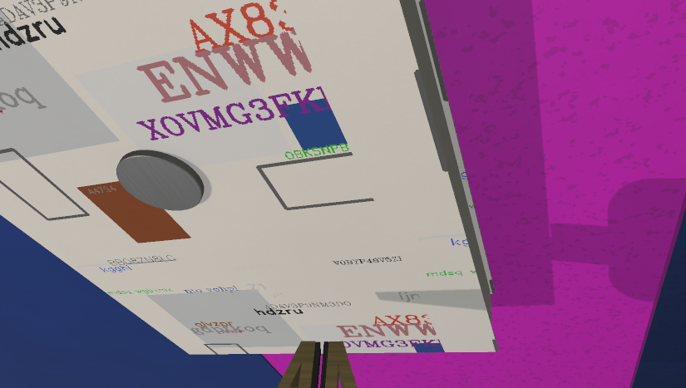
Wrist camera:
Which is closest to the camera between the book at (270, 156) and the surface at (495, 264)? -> the book at (270, 156)
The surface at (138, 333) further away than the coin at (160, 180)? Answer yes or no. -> yes
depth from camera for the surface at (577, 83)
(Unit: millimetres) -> 113 millimetres
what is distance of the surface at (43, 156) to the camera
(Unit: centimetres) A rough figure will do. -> 12 centimetres
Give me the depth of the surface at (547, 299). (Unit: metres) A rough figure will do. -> 0.19 metres
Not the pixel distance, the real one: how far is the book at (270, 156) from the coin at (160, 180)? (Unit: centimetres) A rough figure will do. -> 3 centimetres
